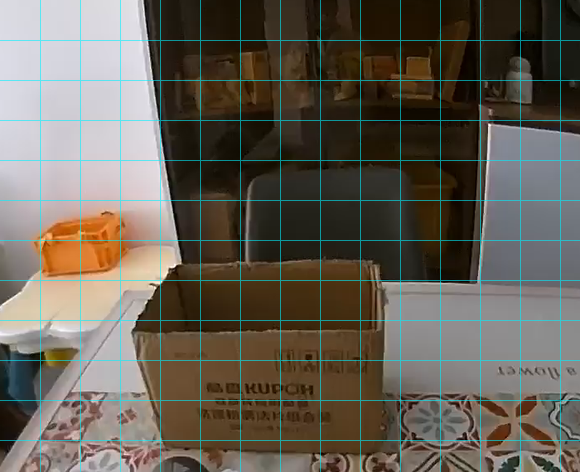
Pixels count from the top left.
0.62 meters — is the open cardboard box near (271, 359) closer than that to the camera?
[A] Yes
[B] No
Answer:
A
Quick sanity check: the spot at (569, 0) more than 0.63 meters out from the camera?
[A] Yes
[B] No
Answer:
A
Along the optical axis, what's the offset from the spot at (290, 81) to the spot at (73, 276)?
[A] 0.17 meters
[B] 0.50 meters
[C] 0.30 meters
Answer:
C
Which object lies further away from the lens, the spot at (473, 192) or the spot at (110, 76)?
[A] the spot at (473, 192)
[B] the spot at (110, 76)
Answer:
B
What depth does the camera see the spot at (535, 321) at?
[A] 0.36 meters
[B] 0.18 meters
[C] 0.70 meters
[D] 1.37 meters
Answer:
C
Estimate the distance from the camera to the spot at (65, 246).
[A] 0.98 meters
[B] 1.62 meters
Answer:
B
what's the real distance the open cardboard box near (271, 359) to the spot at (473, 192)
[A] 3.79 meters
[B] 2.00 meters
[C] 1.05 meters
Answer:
C
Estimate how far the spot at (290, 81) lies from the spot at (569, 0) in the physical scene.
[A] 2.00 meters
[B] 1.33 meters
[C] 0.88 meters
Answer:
C
